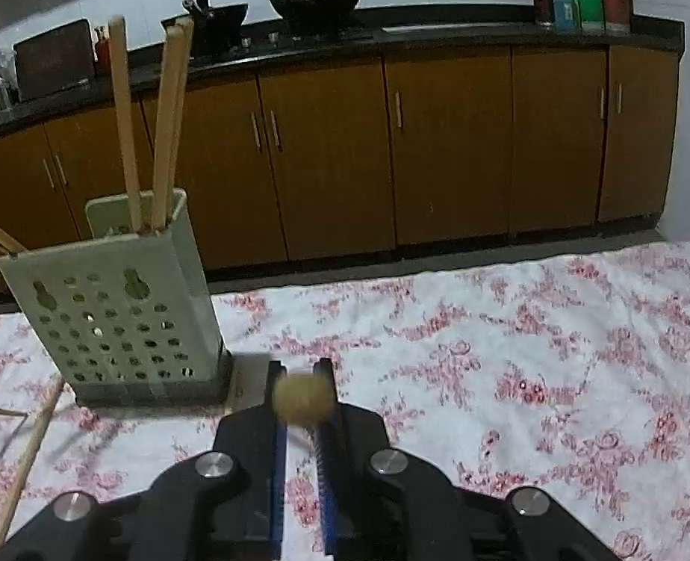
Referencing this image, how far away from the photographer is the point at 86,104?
4.069 feet

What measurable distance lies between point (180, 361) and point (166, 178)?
0.138 metres

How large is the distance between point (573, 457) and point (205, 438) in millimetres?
243

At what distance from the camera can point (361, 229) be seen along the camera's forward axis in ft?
5.137

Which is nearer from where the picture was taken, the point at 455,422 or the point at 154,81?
the point at 455,422

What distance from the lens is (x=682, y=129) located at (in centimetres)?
136.0

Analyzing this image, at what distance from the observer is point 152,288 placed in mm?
259

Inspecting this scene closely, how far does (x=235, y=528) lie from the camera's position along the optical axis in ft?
0.216

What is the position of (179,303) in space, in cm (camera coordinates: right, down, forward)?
(-10.1, 1.5, 26.8)

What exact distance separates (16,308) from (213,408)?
183.6 cm

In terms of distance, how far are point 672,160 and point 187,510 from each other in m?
2.018

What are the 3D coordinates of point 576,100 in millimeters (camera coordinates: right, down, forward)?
(804, -597, 1339)

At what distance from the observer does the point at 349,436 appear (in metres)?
0.089

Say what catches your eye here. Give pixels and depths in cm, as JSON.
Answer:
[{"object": "pale green perforated utensil holder", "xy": [123, 314], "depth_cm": 26.9}, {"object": "table", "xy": [600, 373], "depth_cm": 30.7}]

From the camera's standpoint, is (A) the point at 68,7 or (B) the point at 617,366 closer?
(B) the point at 617,366

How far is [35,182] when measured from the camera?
135.9cm

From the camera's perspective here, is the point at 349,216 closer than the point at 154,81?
No

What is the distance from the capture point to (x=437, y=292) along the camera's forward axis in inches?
16.35
